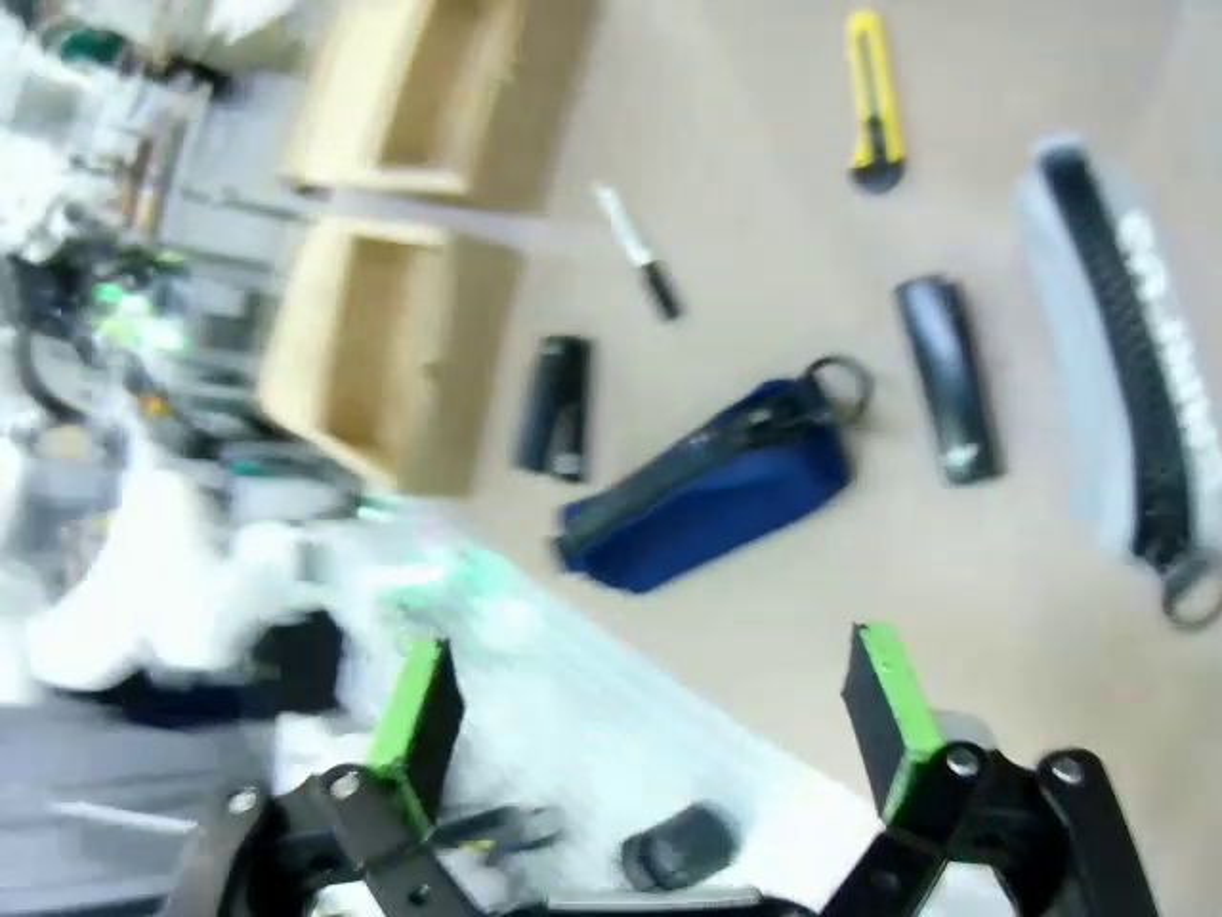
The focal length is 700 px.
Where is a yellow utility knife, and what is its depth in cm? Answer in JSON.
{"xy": [871, 96], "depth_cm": 40.3}
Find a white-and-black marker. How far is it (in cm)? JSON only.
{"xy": [636, 255], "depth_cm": 53.5}
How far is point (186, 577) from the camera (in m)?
0.689
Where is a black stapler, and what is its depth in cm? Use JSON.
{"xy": [560, 407], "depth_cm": 54.9}
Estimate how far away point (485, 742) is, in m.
0.871
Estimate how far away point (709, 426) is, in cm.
39.1
